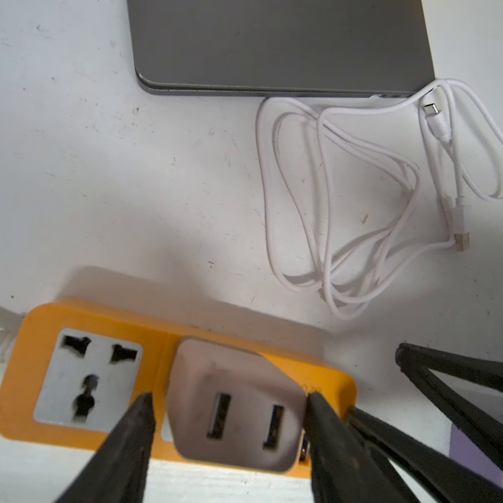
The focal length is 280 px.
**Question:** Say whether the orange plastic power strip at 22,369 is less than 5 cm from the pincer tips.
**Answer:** no

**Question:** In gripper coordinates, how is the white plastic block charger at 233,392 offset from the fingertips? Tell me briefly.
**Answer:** Should be 0.3 cm to the right, 1.5 cm up and 0.6 cm back.

